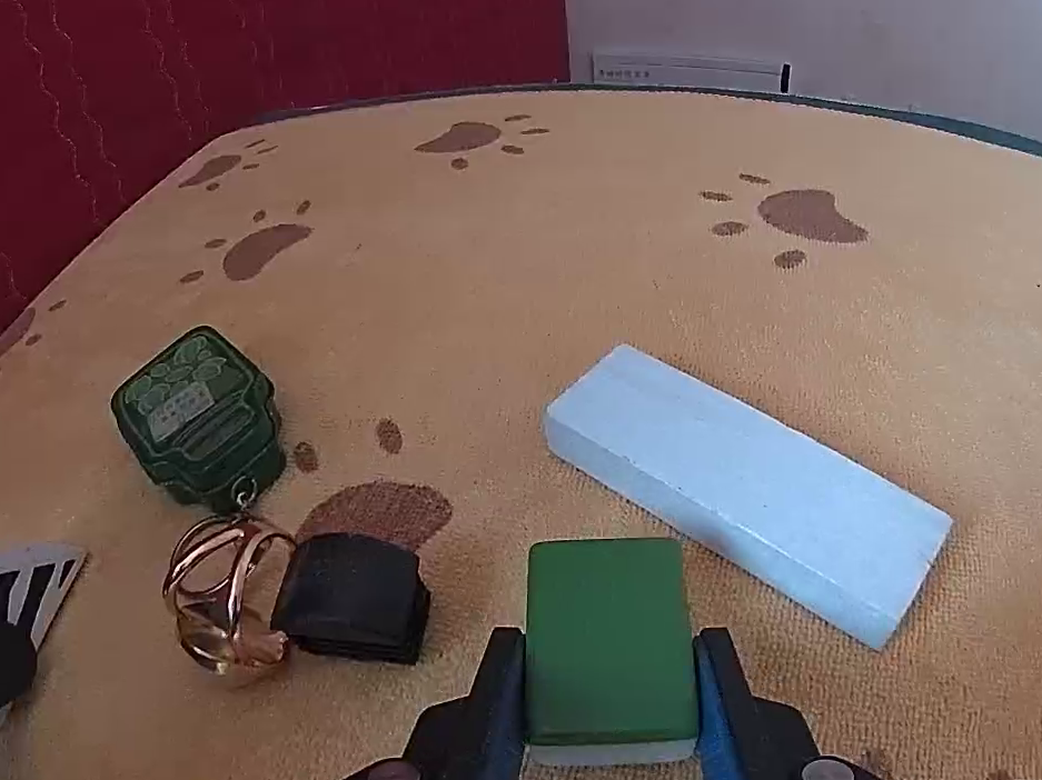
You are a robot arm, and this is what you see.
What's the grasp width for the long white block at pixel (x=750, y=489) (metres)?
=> ~0.032 metres
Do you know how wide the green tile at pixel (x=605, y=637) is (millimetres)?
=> ~28 millimetres
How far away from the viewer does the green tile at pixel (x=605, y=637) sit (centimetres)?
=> ~11.5 centimetres
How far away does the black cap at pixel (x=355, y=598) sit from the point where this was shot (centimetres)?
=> ~12.2 centimetres
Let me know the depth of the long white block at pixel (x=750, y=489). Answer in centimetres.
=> ~14.0 centimetres
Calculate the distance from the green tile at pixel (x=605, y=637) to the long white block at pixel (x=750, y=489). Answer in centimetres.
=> ~4.6 centimetres
